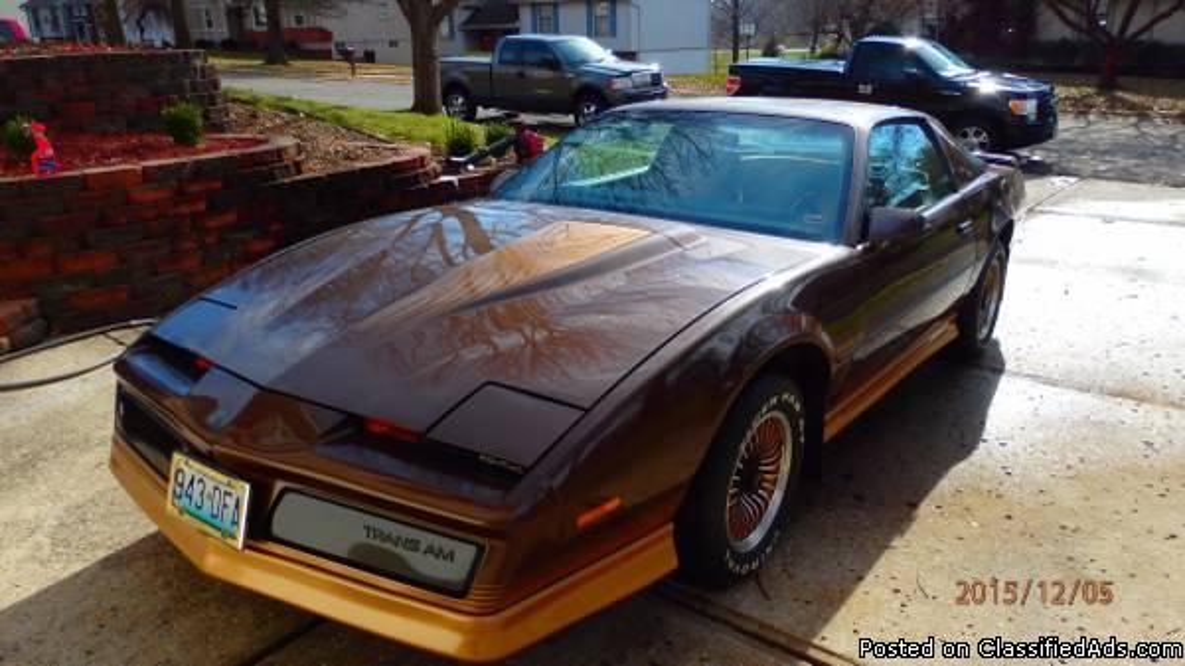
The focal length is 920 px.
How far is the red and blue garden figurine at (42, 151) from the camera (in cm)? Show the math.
Edge pixels: (38, 121), (40, 175)
Physical span ≈ 29.7 cm
Span in pixels = sqrt((40 - 38)^2 + (175 - 121)^2) = 54 px
Depth = focal length * physical span / span in pixels = 920 * 29.7 / 54 = 506.0 cm
